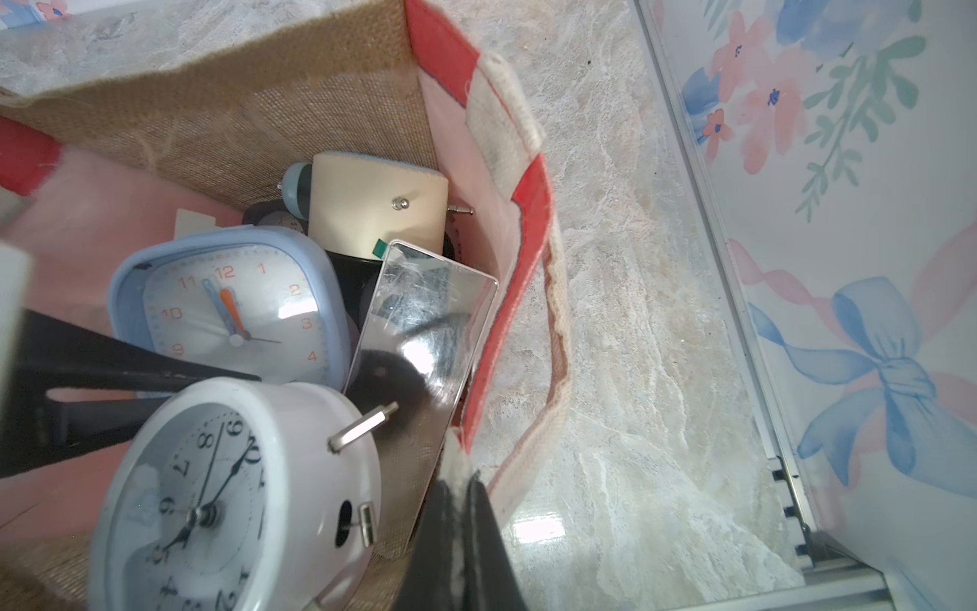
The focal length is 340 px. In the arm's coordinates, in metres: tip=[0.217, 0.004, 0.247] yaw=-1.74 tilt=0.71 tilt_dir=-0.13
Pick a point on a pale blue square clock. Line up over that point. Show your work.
Pale blue square clock: at (228, 306)
Going straight down, the gripper lands at: (483, 427)
Offset right in the picture ≈ -0.132 m
Offset up in the picture ≈ 0.069 m
Picture right, in the arm's axes = (cos(yaw), sin(yaw)) = (cos(-1.74), sin(-1.74)) = (-0.168, -0.986)
Picture up, in the arm's axes = (-sin(yaw), cos(yaw)) = (0.986, -0.168)
Move = offset right × picture right + offset up × picture up = -0.132 × (-0.168, -0.986) + 0.069 × (0.986, -0.168) = (0.090, 0.119) m
Target = tip + move = (0.217, 0.004) + (0.090, 0.119) = (0.307, 0.123) m
Distance to move = √(0.090² + 0.119²) = 0.149 m
Lined up to begin with (within 0.02 m)? 0.149 ≥ 0.02, so no
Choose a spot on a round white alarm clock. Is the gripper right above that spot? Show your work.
Round white alarm clock: at (233, 492)
Going straight down, the gripper lands at: (483, 427)
Offset right in the picture ≈ -0.083 m
Offset up in the picture ≈ -0.004 m
Picture right, in the arm's axes = (cos(yaw), sin(yaw)) = (cos(-1.74), sin(-1.74)) = (-0.168, -0.986)
Picture up, in the arm's axes = (-sin(yaw), cos(yaw)) = (0.986, -0.168)
Move = offset right × picture right + offset up × picture up = -0.083 × (-0.168, -0.986) + (-0.004) × (0.986, -0.168) = (0.010, 0.083) m
Target = tip + move = (0.217, 0.004) + (0.010, 0.083) = (0.227, 0.087) m
Distance to move = √(0.010² + 0.083²) = 0.084 m
Lined up (within 0.02 m)? 0.084 ≥ 0.02, so no
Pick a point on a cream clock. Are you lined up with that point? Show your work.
Cream clock: at (370, 201)
Going straight down, the gripper lands at: (483, 427)
Offset right in the picture ≈ -0.063 m
Offset up in the picture ≈ 0.129 m
Picture right, in the arm's axes = (cos(yaw), sin(yaw)) = (cos(-1.74), sin(-1.74)) = (-0.168, -0.986)
Picture up, in the arm's axes = (-sin(yaw), cos(yaw)) = (0.986, -0.168)
Move = offset right × picture right + offset up × picture up = -0.063 × (-0.168, -0.986) + 0.129 × (0.986, -0.168) = (0.138, 0.040) m
Target = tip + move = (0.217, 0.004) + (0.138, 0.040) = (0.355, 0.044) m
Distance to move = √(0.138² + 0.040²) = 0.144 m
Lined up (within 0.02 m)? 0.144 ≥ 0.02, so no
